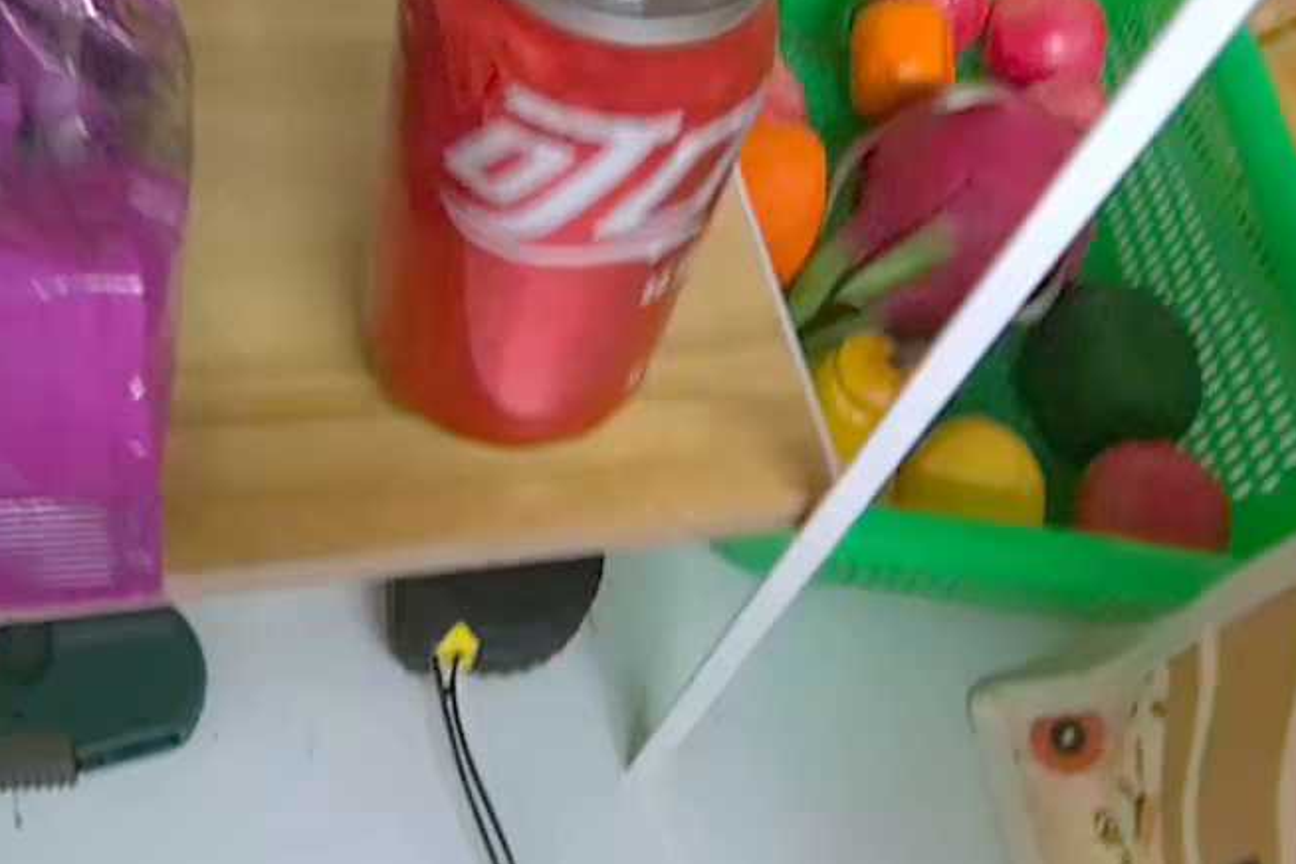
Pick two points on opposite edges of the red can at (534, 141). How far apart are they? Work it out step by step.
Real size ≈ 6.0 cm
Edges: (392, 130), (740, 158)
Size in the image = √((740 − 392)² + (158 − 130)²) = 349 px
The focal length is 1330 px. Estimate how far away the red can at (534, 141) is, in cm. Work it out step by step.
Distance from the camera = focal length × real size / size in the image = 1330 × 6.0 / 349 = 22.9 cm
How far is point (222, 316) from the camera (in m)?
0.288
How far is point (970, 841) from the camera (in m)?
0.435
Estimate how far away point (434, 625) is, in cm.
40.3
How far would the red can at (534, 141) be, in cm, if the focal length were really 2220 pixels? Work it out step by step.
Distance from the camera = focal length × real size / size in the image = 2220 × 6.0 / 349 = 38.2 cm
